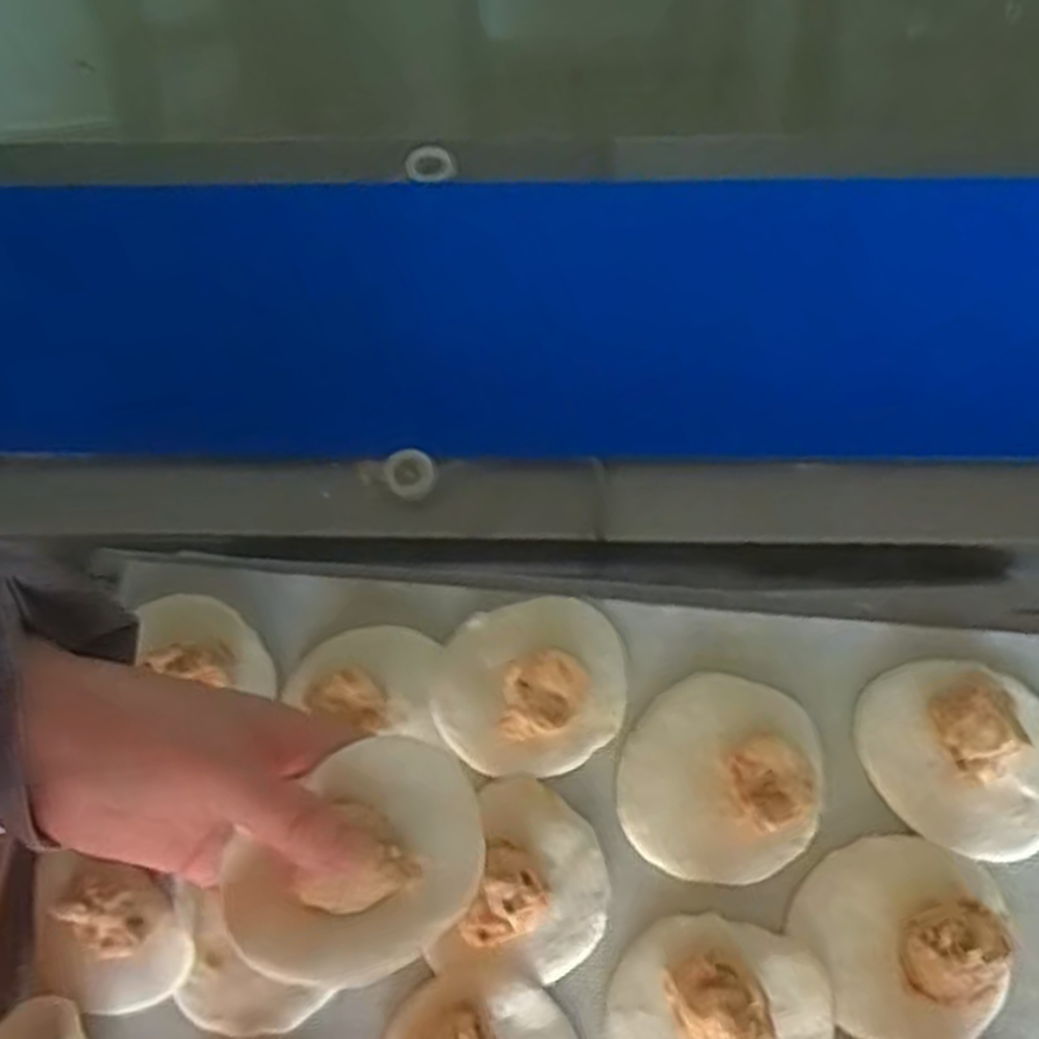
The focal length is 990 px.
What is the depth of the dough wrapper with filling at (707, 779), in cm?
46.1
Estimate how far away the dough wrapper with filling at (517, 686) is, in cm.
47.8
